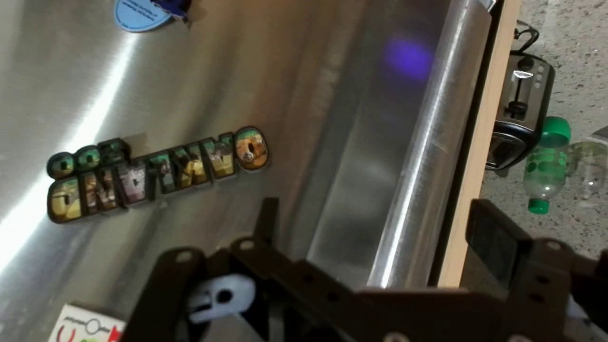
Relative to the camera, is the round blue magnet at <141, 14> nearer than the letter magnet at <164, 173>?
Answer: Nope
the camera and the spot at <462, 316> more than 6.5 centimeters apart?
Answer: Yep
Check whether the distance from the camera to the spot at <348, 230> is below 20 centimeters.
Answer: Nope
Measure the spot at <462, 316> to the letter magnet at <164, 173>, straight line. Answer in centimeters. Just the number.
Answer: 20.9
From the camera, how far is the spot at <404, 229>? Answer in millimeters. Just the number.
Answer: 253
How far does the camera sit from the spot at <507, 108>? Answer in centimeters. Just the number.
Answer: 75.3
